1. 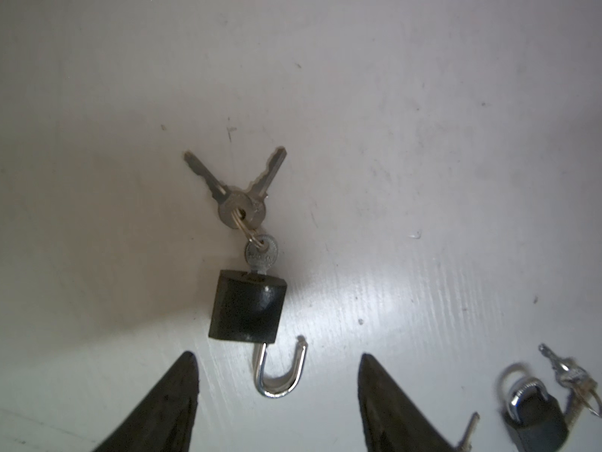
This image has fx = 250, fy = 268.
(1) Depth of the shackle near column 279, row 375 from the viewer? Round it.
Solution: 13 cm.
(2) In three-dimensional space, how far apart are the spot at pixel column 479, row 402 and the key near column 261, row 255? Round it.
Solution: 17 cm.
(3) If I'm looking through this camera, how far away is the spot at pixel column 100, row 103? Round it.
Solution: 10 cm.
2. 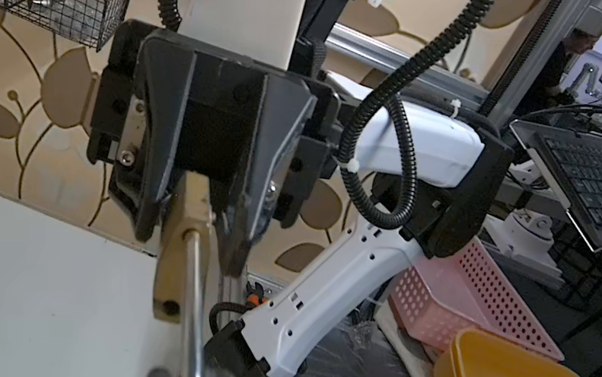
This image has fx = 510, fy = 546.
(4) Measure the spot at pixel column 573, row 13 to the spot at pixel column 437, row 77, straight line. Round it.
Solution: 17 cm.
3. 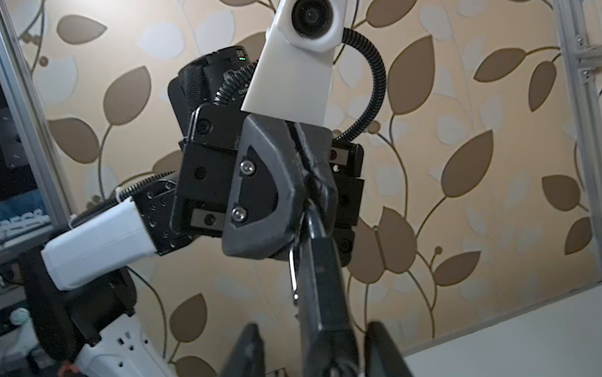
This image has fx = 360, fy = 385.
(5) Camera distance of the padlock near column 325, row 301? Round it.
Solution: 9 cm.
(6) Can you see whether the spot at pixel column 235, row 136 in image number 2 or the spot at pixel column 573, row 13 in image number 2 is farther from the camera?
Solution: The spot at pixel column 573, row 13 in image number 2.
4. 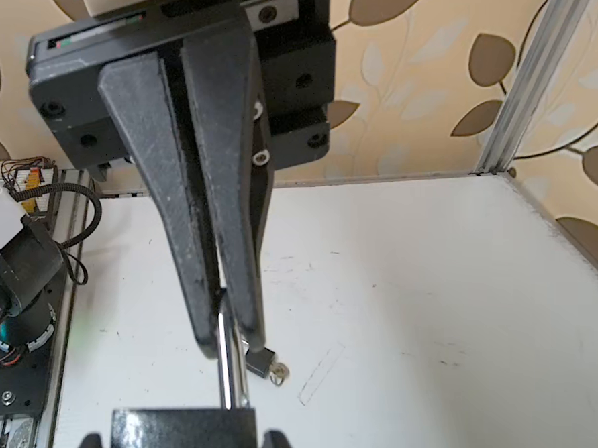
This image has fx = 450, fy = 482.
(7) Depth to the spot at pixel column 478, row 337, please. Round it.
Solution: 61 cm.
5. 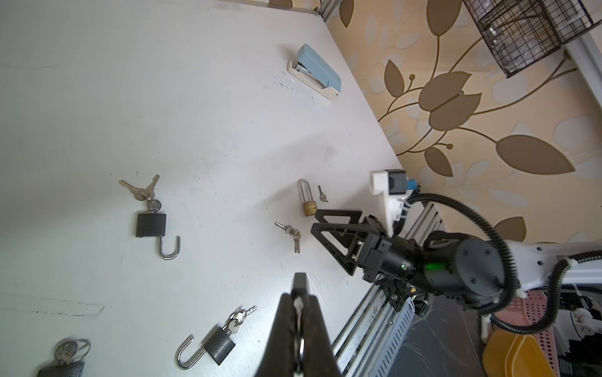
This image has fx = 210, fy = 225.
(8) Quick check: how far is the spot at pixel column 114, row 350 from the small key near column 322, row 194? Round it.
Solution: 38 cm.
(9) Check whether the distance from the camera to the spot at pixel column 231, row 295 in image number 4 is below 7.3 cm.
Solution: Nope.
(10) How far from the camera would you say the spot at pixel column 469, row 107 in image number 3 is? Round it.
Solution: 70 cm.
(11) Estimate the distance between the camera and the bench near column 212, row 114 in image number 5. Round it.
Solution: 39 cm.
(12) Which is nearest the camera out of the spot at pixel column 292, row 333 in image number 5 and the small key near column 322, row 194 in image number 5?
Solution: The spot at pixel column 292, row 333 in image number 5.
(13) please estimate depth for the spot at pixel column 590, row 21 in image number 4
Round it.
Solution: 76 cm.
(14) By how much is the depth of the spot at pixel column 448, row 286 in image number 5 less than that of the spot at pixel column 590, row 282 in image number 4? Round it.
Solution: 48 cm.
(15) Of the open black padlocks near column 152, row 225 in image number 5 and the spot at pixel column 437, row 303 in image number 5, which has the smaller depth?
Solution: The open black padlocks near column 152, row 225 in image number 5.
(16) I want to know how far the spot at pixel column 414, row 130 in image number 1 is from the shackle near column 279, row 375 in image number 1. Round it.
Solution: 14 cm.
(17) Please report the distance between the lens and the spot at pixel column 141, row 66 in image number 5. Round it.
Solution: 34 cm.
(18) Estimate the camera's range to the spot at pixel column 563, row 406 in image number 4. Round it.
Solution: 56 cm.
